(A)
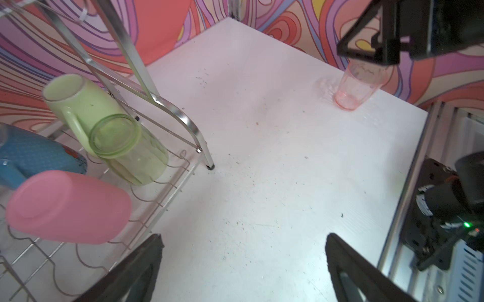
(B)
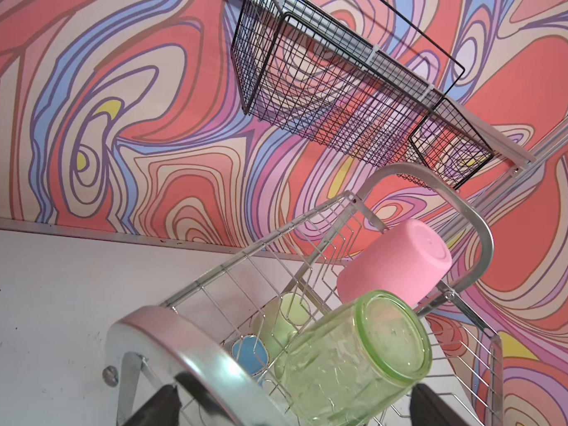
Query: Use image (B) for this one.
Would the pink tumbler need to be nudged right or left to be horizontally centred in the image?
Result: left
